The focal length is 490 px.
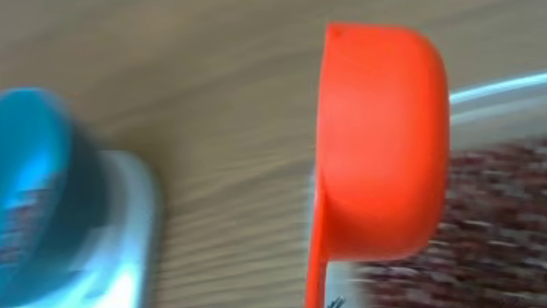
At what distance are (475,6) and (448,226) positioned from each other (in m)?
0.16

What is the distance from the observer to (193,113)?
1.428ft

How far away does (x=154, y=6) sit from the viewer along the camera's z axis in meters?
0.54

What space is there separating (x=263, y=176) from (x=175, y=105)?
0.14 meters

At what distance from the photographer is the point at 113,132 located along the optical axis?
49.1 centimetres

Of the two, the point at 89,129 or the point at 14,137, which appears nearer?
the point at 14,137

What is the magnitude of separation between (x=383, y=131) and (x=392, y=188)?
0.01m

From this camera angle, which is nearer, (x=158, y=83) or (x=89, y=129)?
(x=158, y=83)

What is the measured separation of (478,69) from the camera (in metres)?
0.30

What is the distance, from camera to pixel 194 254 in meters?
0.37

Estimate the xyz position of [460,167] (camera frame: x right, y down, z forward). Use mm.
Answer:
(96, 7, 241)

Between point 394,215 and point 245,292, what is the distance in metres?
0.25

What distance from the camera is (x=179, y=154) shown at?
424 mm

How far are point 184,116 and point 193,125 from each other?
0.056ft

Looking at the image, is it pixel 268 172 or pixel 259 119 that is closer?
pixel 268 172

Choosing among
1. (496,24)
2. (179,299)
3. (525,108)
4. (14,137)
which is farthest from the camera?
(14,137)

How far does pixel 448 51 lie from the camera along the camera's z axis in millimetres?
314

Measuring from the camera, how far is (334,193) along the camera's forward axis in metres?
0.10

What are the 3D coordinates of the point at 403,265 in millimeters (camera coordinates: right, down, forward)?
(65, 56, 237)

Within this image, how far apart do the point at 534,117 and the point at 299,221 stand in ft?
0.54

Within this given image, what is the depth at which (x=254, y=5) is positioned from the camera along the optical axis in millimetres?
448

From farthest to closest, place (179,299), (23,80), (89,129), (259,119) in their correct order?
(23,80) > (89,129) > (259,119) > (179,299)

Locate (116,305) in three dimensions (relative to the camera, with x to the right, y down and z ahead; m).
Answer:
(-0.112, 0.110, 0.362)
